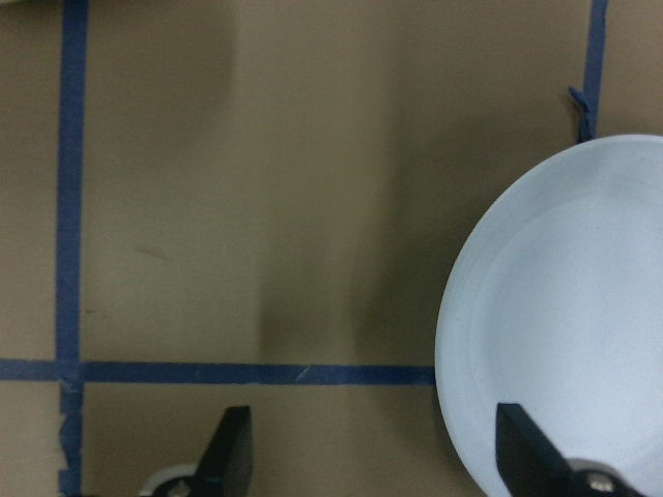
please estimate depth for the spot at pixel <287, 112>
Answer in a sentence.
The camera sees the spot at pixel <287, 112> at a depth of 221 millimetres.
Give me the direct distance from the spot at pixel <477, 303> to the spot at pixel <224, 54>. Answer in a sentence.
The Euclidean distance from the spot at pixel <477, 303> to the spot at pixel <224, 54> measures 166 millimetres.
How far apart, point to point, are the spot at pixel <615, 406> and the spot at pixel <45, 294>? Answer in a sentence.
The segment joining the spot at pixel <615, 406> and the spot at pixel <45, 294> has a length of 289 millimetres.
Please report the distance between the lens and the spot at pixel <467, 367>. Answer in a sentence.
Looking through the camera, the spot at pixel <467, 367> is about 234 millimetres away.
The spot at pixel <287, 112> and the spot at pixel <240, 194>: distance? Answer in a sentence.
distance from the spot at pixel <287, 112> to the spot at pixel <240, 194> is roughly 43 millimetres
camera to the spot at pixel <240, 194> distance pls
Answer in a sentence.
Measured from the camera, the spot at pixel <240, 194> is 220 millimetres away.
